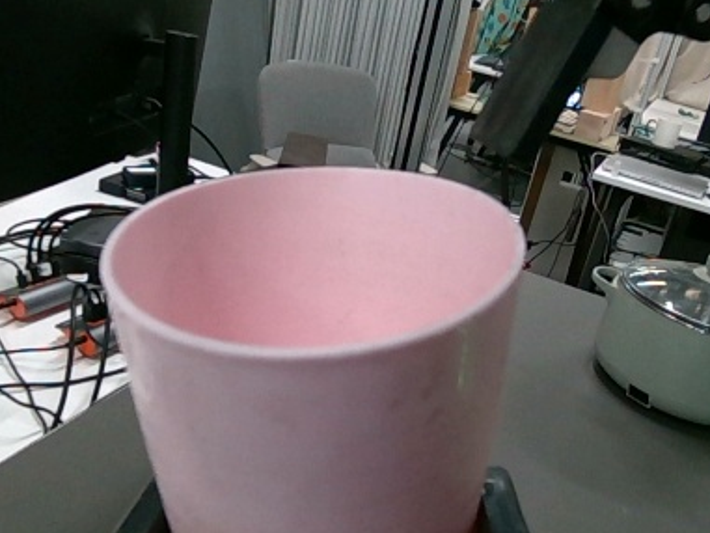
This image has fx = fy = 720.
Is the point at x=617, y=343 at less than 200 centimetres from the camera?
yes
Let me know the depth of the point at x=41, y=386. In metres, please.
Roughly 0.748 metres.
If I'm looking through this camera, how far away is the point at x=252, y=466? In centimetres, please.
Its depth is about 10.4 centimetres.
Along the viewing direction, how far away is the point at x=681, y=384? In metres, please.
Close to 0.868 metres.
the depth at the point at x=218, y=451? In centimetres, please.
It's roughly 10.5 centimetres from the lens.
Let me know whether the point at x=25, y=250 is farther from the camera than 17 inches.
yes
